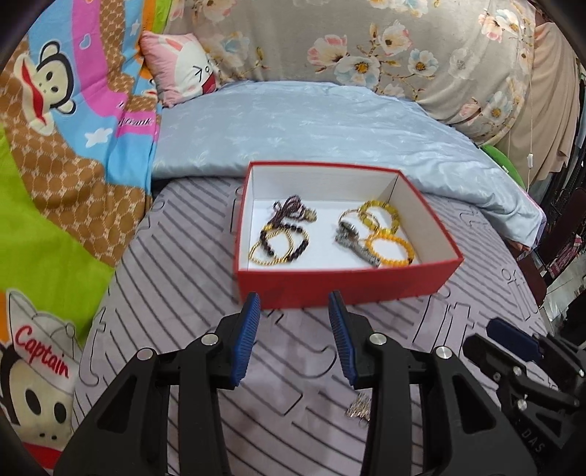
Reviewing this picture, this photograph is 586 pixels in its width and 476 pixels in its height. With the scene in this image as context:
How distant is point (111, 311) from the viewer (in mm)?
177

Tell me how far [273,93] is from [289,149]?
1.849ft

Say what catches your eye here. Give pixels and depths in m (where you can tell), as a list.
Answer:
- light blue quilt [311, 125]: 0.496 m
- red box [344, 282]: 0.181 m
- pink cushion [183, 66]: 0.568 m
- silver watch [353, 240]: 0.275 m
- cartoon blanket [73, 128]

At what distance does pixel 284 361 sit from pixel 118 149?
1.482ft

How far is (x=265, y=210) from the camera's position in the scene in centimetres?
31.2

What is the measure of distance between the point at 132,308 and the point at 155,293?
0.106ft

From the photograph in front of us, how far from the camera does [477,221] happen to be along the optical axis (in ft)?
1.149

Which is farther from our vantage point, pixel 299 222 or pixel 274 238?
pixel 299 222

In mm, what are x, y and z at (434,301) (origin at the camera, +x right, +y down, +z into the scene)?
(168, 76, 221)

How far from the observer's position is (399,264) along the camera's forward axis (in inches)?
10.08

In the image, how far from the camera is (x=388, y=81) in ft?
2.766

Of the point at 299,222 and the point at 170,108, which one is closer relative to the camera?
the point at 299,222

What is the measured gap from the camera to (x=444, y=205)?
1.212 ft

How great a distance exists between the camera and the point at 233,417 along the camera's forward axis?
13.5 cm

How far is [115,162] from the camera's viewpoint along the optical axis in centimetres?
29.6

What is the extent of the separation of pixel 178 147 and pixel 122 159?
4.61 inches

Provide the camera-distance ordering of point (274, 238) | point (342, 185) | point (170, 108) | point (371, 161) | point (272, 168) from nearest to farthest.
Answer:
point (274, 238) → point (272, 168) → point (342, 185) → point (371, 161) → point (170, 108)

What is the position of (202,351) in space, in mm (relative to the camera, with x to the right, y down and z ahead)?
(-32, 40, 68)
